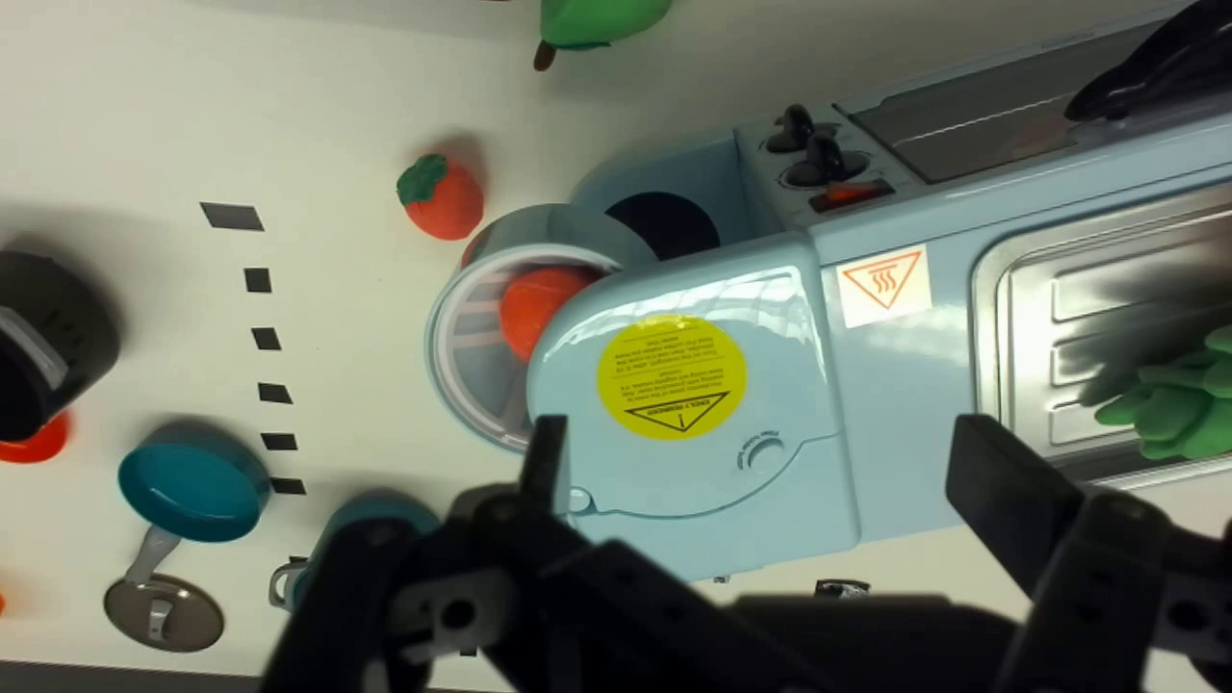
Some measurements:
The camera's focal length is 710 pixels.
Operator: Quick one: is the yellow round sticker under 0.04 m wide?
Robot: no
Operator: Quick check: how far is the metal tray seen at (1101, 290) from the button seen at (844, 193)?
Robot: 0.116 m
Operator: What depth would a depth sensor at the camera report for the button seen at (844, 193)?
Robot: 0.288 m
Operator: Estimate depth: the yellow round sticker.
Robot: 0.303 m
